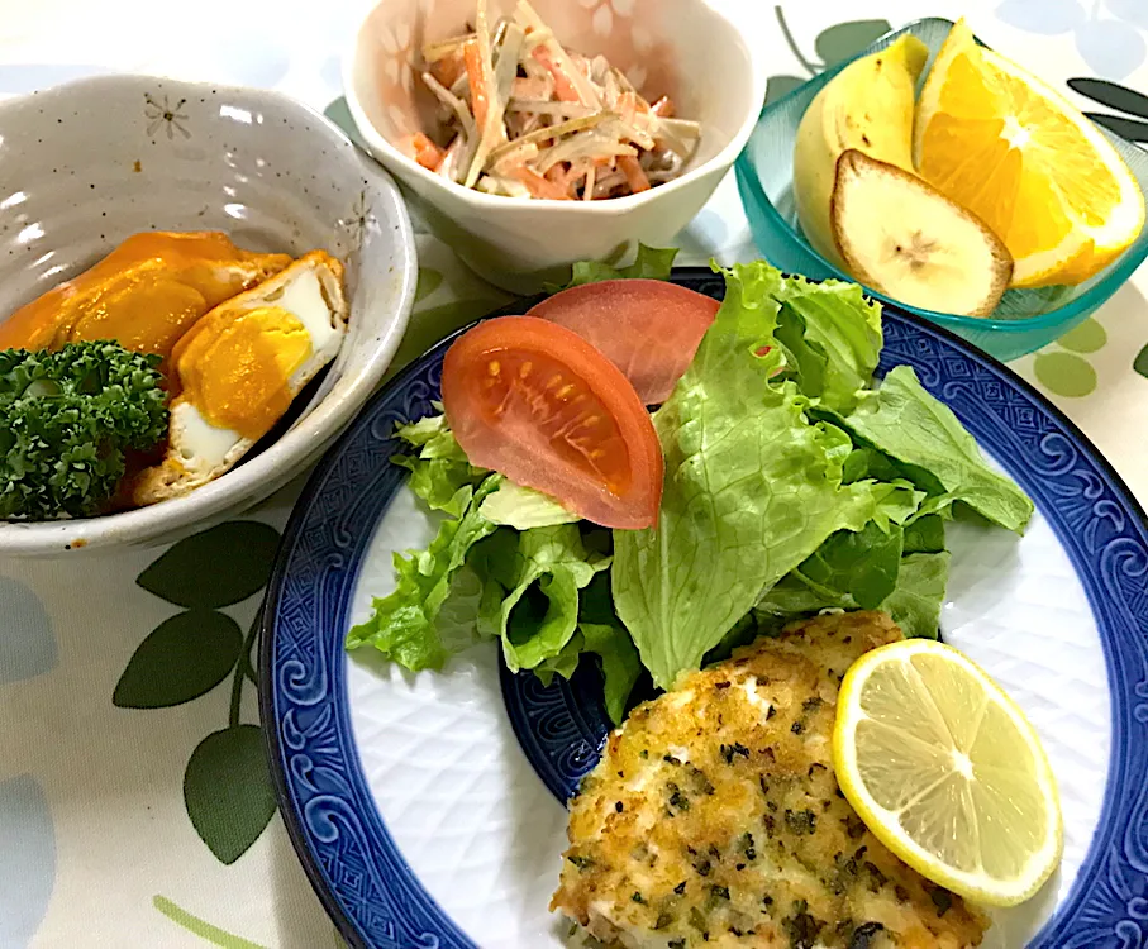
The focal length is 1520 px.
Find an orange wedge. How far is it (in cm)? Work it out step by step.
Pixel: (1024, 165)
Endpoints: (933, 66), (1110, 261)
Apparent size = √((1110 − 933)² + (261 − 66)²) = 263 px
Actual size ≈ 6.7 cm
Distance = focal length × actual size / apparent size = 1520 × 6.7 / 263 = 38.7 cm
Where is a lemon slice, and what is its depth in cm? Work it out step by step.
Pixel: (947, 771)
Endpoints: (866, 654), (1033, 892)
Apparent size = √((1033 − 866)² + (892 − 654)²) = 291 px
Actual size ≈ 5.5 cm
Distance = focal length × actual size / apparent size = 1520 × 5.5 / 291 = 28.7 cm
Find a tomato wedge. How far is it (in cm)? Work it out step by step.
Pixel: (553, 420)
Endpoints: (460, 339), (657, 506)
Apparent size = √((657 − 460)² + (506 − 339)²) = 258 px
Actual size ≈ 5.5 cm
Distance = focal length × actual size / apparent size = 1520 × 5.5 / 258 = 32.4 cm
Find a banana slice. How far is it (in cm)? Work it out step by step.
Pixel: (854, 124)
Endpoints: (801, 228), (910, 33)
Apparent size = √((910 − 801)² + (228 − 33)²) = 223 px
Actual size ≈ 5.7 cm
Distance = focal length × actual size / apparent size = 1520 × 5.7 / 223 = 38.9 cm
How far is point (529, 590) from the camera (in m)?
0.321
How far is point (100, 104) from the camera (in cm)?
35.4
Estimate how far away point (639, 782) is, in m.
0.293
